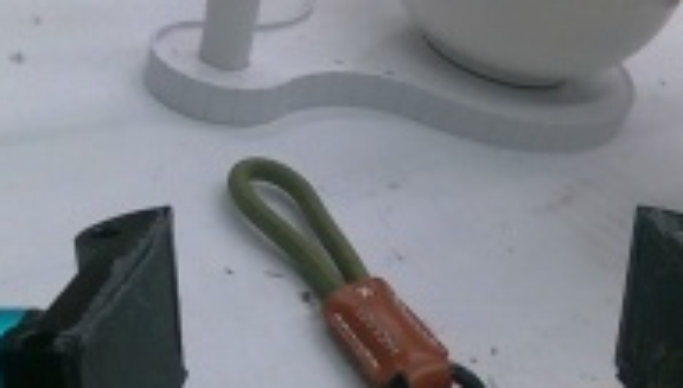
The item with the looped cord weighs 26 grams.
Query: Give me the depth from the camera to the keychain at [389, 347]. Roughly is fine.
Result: Looks like 8 inches.
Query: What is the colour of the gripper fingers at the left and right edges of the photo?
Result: Black
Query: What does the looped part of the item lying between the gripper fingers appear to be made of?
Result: The loop appears to be made of cord or rope.
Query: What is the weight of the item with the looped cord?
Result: 26 grams
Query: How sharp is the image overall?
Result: Somewhat soft and blurry
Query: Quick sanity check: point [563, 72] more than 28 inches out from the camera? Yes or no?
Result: no
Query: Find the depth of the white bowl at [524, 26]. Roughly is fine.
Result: Close to 13 inches.
